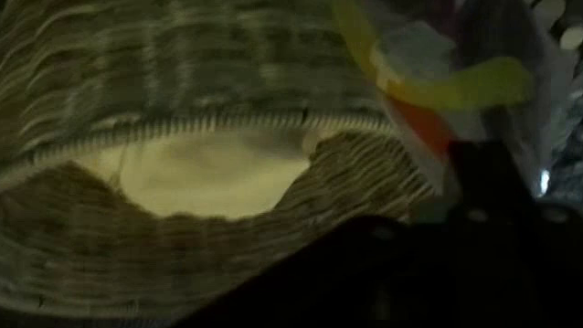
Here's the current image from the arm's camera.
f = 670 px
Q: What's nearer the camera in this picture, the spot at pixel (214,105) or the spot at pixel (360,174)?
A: the spot at pixel (214,105)
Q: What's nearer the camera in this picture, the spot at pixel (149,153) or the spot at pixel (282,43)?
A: the spot at pixel (282,43)
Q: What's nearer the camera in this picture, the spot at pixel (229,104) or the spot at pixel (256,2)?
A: the spot at pixel (229,104)
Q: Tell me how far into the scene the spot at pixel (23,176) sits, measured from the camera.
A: 27.3 centimeters
